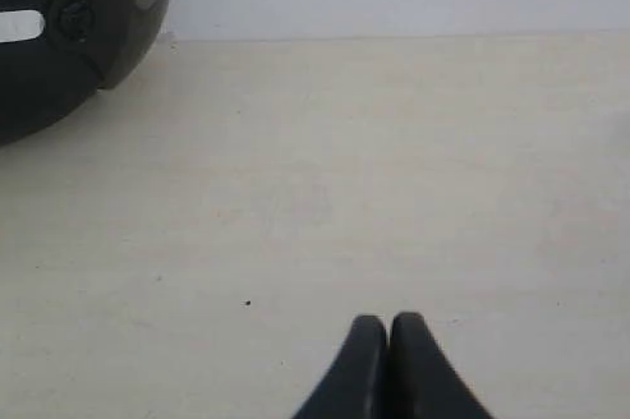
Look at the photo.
- What's the planar correction from the current tool axis to the black helmet? [centimeters] Just the number. Positive means right and up.
= (-21.7, +3.8)
- How far in the gripper's pointing direction does the black helmet lie beyond the fingertips? [centimeters] Just the number.
= 36.2
